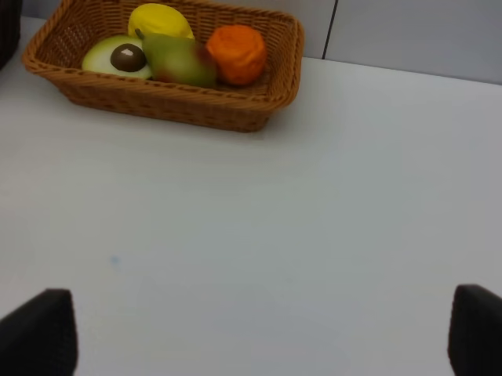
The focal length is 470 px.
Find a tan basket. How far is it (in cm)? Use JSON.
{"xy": [81, 23], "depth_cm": 59.3}
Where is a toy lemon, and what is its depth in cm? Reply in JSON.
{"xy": [154, 19], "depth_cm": 56.1}
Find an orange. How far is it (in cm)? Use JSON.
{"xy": [238, 48], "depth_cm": 54.9}
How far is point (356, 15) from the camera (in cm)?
61.6
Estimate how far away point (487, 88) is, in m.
0.662
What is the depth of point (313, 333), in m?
0.399
